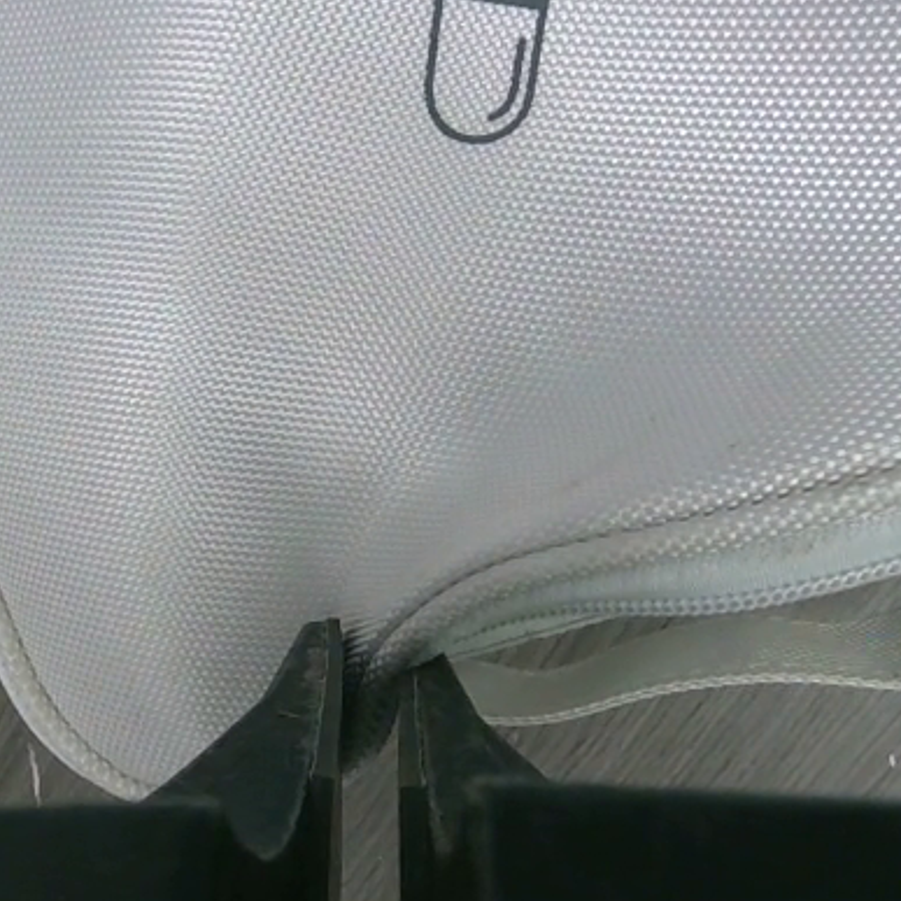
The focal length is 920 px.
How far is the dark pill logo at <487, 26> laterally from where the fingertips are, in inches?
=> 0.6in to the right
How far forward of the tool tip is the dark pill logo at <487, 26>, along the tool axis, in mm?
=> roughly 50mm
